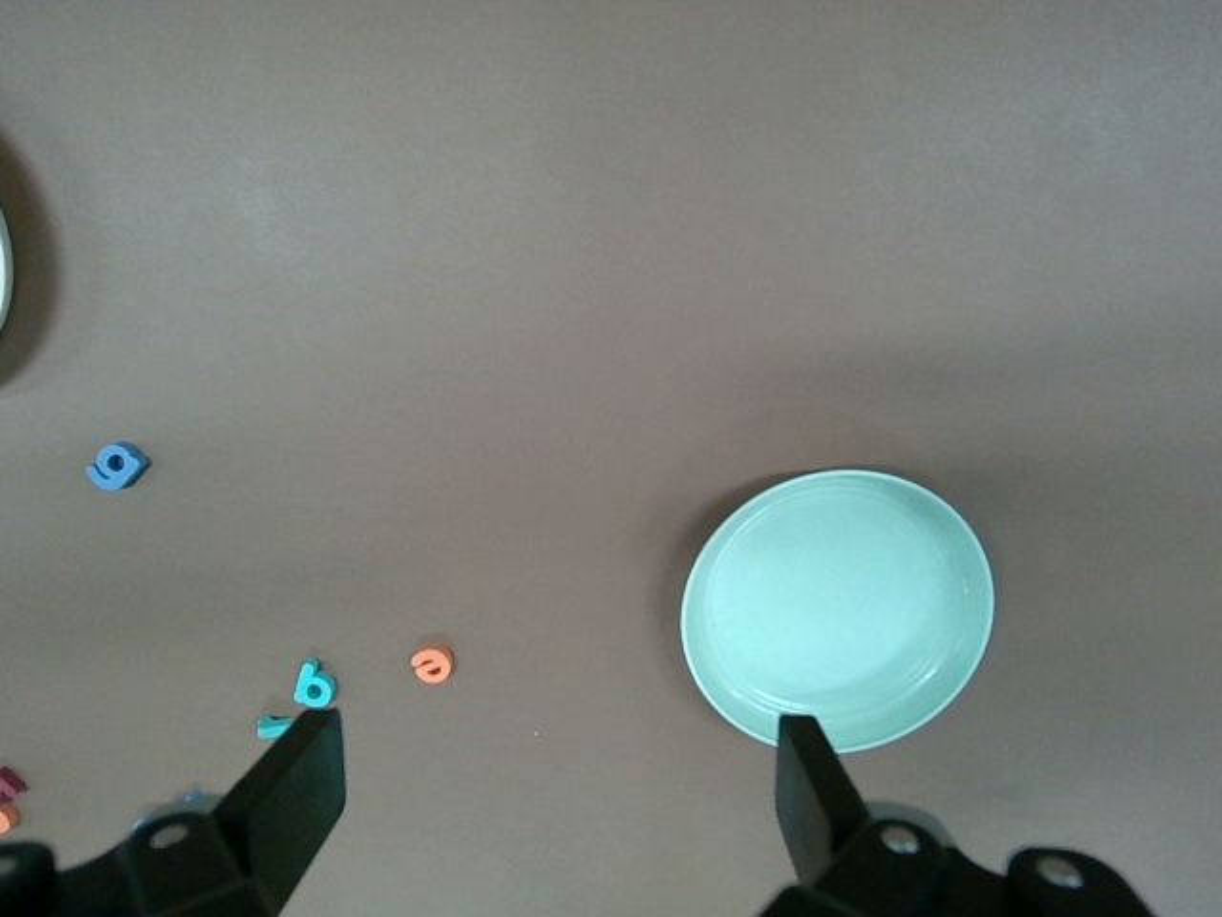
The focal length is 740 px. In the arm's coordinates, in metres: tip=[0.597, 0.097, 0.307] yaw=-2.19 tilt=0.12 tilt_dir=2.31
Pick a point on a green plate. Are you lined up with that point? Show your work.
Green plate: pixel (839, 608)
Spot straight below the gripper: (605, 442)
Offset right in the image ≈ 0.153 m
Offset up in the image ≈ -0.115 m
Image right, in the arm's axes = (cos(yaw), sin(yaw)) = (cos(-2.19), sin(-2.19)) = (-0.580, -0.814)
Image up, in the arm's axes = (-sin(yaw), cos(yaw)) = (0.814, -0.580)
Move = offset right × image right + offset up × image up = 0.153 × (-0.580, -0.814) + (-0.115) × (0.814, -0.580) = (-0.182, -0.058) m
New position = tip + move = (0.597, 0.097) + (-0.182, -0.058) = (0.415, 0.039) m
Length of the move = √((-0.182)² + (-0.058)²) = 0.191 m
Lined up (within 0.02 m)? 0.191 ≥ 0.02, so no
